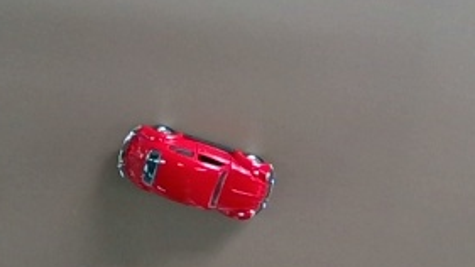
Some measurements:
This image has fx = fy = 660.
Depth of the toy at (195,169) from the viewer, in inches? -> Around 17.9 in.
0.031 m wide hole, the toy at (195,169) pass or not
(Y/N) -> N
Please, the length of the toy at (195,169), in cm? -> Estimated 11.0 cm.
